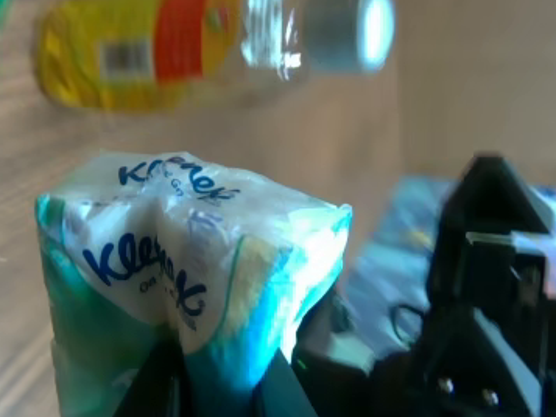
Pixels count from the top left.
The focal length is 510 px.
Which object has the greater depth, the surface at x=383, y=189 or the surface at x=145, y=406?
the surface at x=383, y=189
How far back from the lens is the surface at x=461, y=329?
264 millimetres
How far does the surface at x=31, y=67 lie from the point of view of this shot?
235 millimetres
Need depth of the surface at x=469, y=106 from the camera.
906 millimetres
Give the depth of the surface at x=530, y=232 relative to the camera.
341 millimetres
